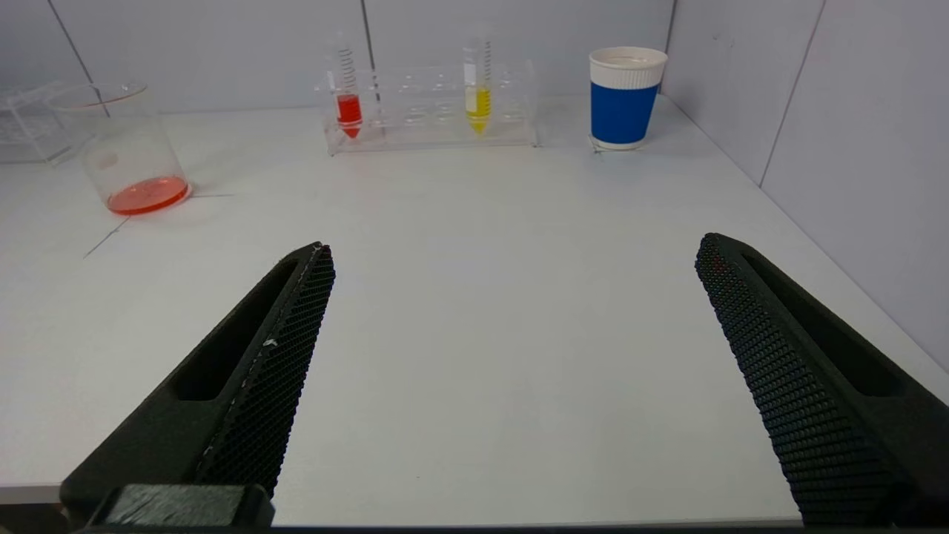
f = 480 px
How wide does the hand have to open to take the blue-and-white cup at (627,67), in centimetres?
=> 6.3cm.
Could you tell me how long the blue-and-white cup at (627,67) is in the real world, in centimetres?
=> 11.0cm.
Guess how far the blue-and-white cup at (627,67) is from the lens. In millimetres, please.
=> 463mm.
